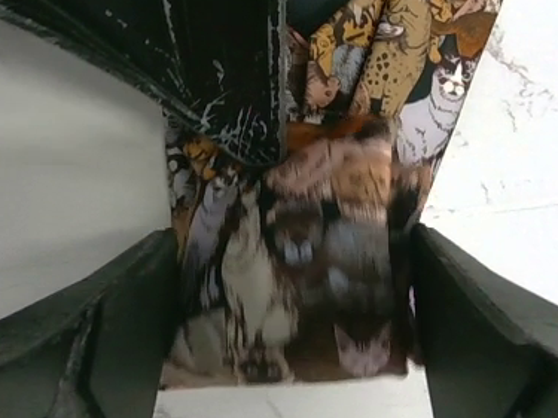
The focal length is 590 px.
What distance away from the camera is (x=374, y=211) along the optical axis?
5.34 inches

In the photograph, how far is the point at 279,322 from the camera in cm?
13.7

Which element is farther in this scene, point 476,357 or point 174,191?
point 174,191

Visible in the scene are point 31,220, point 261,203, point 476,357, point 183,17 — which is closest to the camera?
point 476,357

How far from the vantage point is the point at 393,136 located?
0.147 meters

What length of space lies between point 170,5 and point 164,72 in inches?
0.79

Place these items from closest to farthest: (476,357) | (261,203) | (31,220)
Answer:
(476,357), (261,203), (31,220)

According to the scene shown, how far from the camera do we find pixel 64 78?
16.6cm

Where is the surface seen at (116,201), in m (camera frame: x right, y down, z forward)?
(-0.048, -0.002, 0.176)

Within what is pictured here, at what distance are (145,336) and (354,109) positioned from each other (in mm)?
87

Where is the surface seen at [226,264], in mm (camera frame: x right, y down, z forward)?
(-13, 13, 147)

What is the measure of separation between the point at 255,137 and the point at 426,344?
6.6 centimetres

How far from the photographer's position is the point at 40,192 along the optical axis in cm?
17.2

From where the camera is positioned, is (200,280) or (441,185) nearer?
(200,280)

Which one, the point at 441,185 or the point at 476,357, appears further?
the point at 441,185

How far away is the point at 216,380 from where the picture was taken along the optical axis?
0.472ft

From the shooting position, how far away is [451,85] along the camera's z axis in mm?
174

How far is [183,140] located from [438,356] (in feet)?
0.302

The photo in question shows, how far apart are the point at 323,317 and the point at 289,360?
1.3cm

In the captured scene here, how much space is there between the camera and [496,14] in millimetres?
170

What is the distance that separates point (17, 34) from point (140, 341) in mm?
97

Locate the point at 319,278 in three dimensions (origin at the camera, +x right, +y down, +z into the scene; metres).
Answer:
(0.009, 0.016, 0.136)

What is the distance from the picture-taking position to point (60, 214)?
174mm
